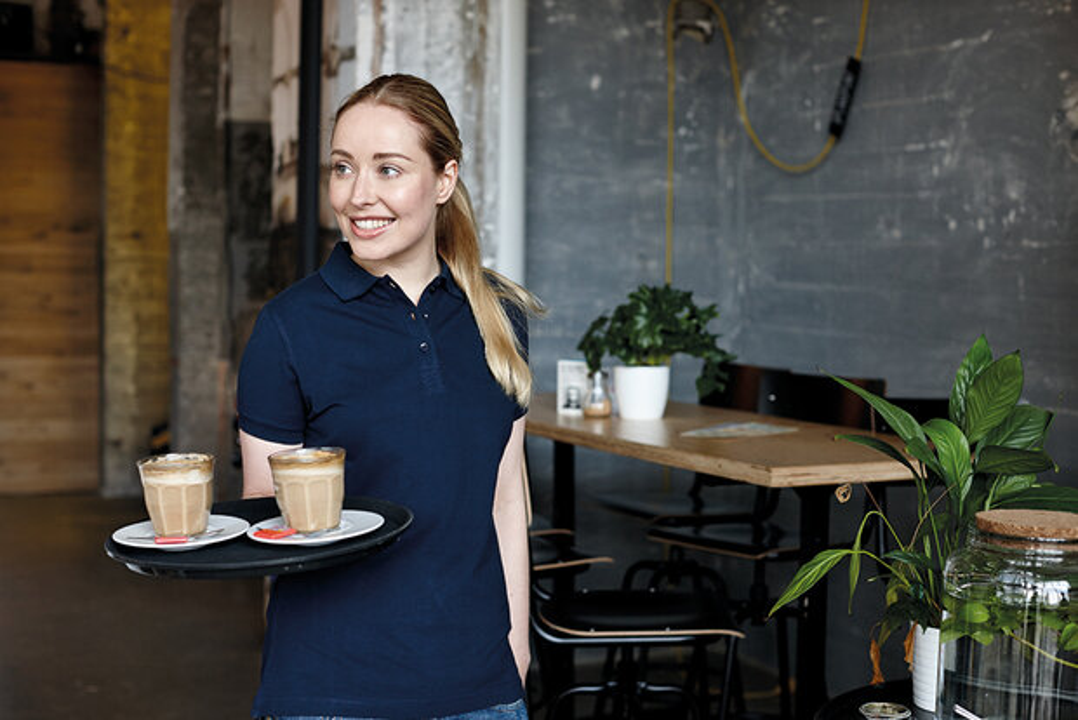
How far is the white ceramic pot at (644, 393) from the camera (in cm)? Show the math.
Edges: (613, 392), (669, 392)
True span ~ 16.9 cm
Span in pixels = 669 - 613 = 56 px
Focal length ~ 1290 px
Depth = focal length * true span / span in pixels = 1290 * 16.9 / 56 = 389.3 cm
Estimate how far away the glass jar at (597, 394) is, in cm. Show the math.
Edges: (598, 370), (598, 417)
True span ~ 14.6 cm
Span in pixels = 417 - 370 = 47 px
Depth = focal length * true span / span in pixels = 1290 * 14.6 / 47 = 400.7 cm
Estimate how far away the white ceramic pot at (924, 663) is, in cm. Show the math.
Edges: (927, 627), (924, 711)
True span ~ 11.9 cm
Span in pixels = sqrt((927 - 924)**2 + (711 - 627)**2) = 84 px
Depth = focal length * true span / span in pixels = 1290 * 11.9 / 84 = 182.8 cm
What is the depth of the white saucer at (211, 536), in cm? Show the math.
Edges: (111, 539), (250, 526)
True span ~ 16.7 cm
Span in pixels = sqrt((250 - 111)**2 + (539 - 526)**2) = 140 px
Depth = focal length * true span / span in pixels = 1290 * 16.7 / 140 = 153.9 cm
